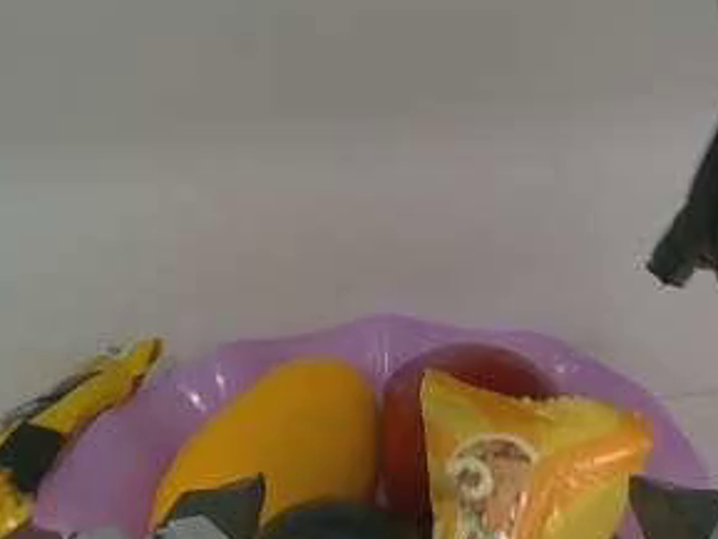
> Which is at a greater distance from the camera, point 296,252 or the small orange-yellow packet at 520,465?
Point 296,252.
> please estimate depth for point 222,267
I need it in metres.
Approximately 0.417 metres.
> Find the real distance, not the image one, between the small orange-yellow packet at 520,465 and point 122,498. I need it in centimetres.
Approximately 14.5 centimetres.
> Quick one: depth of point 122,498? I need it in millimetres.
Approximately 337 millimetres.
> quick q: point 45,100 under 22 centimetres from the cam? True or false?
False.
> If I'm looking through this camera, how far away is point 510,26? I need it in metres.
Approximately 0.387 metres.
